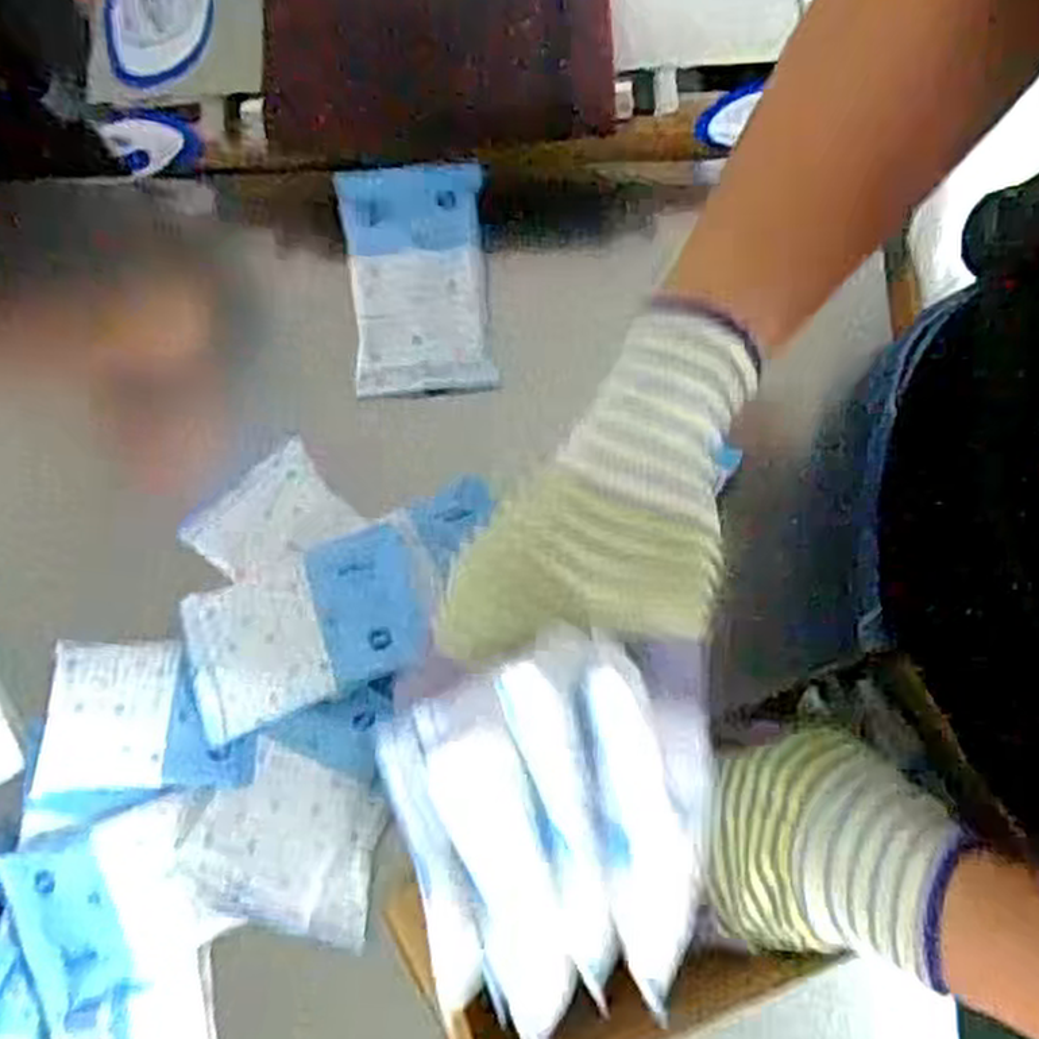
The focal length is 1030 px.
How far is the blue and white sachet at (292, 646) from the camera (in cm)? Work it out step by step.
Endpoints: (191, 671), (433, 574)
Physical size: about 14.2 cm
Size in the image = sqrt((433 - 191)^2 + (671 - 574)^2) = 261 px
Distance from the camera = focal length * physical size / size in the image = 1030 * 14.2 / 261 = 56.0 cm
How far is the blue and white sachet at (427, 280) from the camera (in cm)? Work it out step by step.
Endpoints: (409, 165), (430, 396)
Physical size: about 13.8 cm
Size in the image = sqrt((430 - 409)^2 + (396 - 165)^2) = 232 px
Distance from the camera = focal length * physical size / size in the image = 1030 * 13.8 / 232 = 61.3 cm
